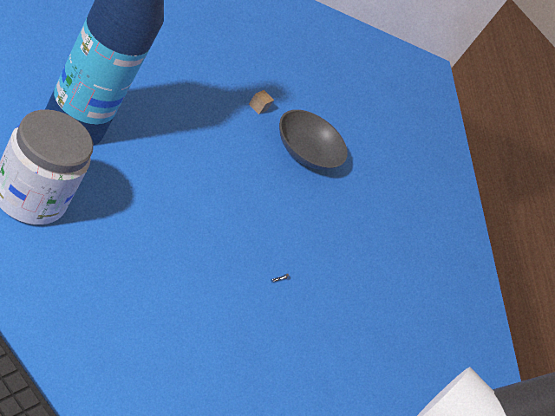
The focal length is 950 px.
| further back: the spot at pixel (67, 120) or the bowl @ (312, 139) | the bowl @ (312, 139) |
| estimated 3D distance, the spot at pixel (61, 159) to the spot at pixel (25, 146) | 3.7 centimeters |
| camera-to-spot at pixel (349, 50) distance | 156.7 centimeters |
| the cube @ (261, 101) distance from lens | 132.2 centimeters |
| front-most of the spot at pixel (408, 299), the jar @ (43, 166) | the jar @ (43, 166) |
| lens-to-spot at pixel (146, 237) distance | 107.9 centimeters |
